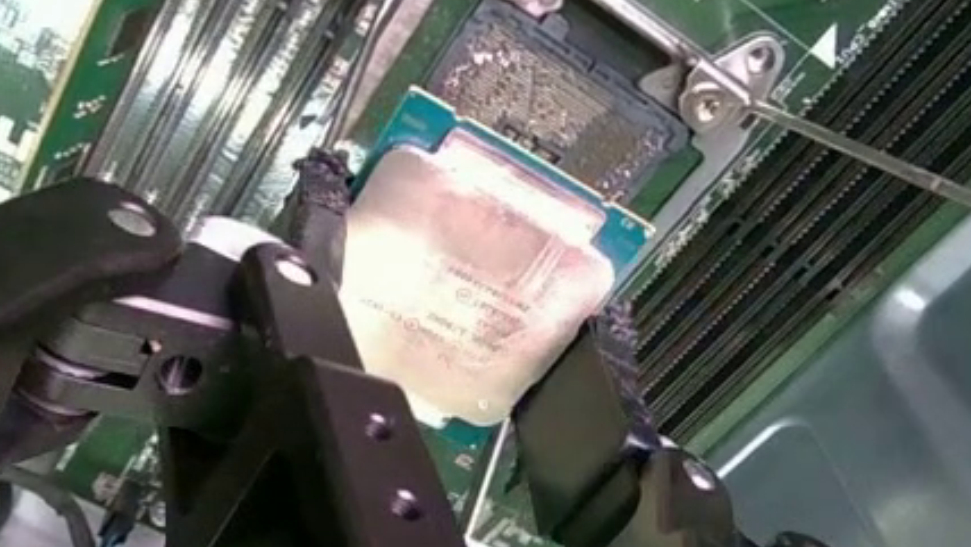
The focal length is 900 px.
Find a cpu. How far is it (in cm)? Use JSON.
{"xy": [479, 264], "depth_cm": 14.0}
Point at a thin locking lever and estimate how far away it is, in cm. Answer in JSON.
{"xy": [894, 171], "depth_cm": 14.0}
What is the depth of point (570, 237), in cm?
14.0
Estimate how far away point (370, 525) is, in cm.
7.3
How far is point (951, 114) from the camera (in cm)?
17.9
